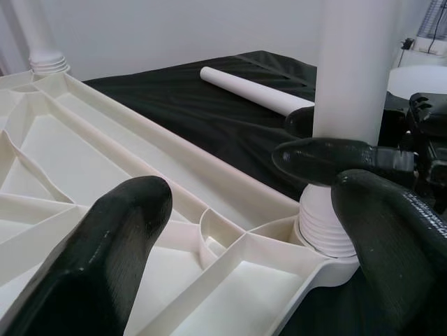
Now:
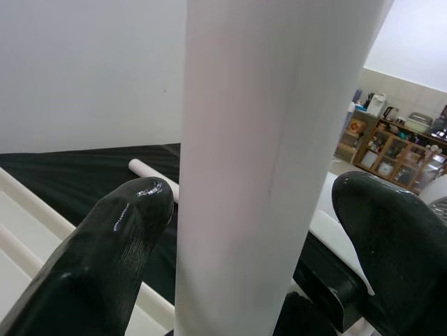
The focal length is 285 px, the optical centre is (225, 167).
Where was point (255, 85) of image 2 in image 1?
out of view
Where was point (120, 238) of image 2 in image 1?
on the gripper
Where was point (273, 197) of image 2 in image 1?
out of view
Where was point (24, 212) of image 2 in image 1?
[105, 119]
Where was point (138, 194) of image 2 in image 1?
on the gripper
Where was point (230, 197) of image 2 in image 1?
out of view
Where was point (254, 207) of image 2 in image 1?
out of view
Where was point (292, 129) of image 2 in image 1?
out of view
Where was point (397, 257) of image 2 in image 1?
on the gripper
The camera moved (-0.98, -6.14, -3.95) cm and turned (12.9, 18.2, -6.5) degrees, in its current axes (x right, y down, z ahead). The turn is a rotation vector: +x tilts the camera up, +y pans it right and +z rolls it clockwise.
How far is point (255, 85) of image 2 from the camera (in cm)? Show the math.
Match in image 1: out of view, so can't triangulate
Depth by eye ≈ 5.9 cm
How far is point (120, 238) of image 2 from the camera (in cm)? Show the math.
Match in image 1: it moves with the camera, so can't triangulate
Depth by eye ≈ 6.4 cm
